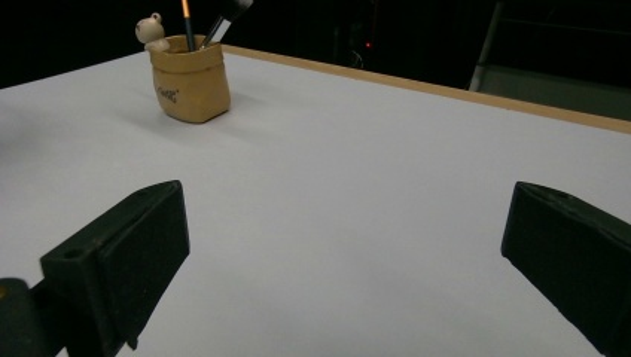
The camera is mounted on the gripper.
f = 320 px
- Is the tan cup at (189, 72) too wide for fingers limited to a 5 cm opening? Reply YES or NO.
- YES.
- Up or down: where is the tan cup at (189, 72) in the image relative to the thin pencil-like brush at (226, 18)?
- Down.
